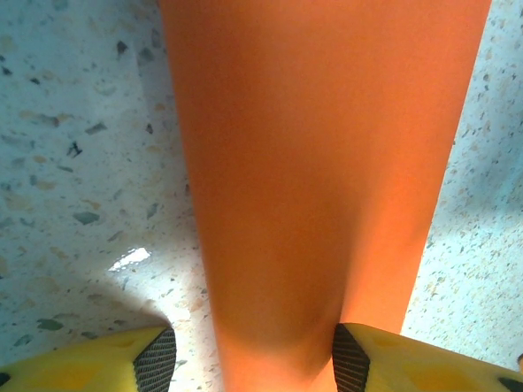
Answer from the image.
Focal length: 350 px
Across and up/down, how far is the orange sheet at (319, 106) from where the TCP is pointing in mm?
Move 14 mm to the right and 60 mm up.
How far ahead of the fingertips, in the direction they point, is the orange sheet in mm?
Approx. 8 mm.
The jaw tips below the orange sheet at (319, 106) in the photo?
Yes.
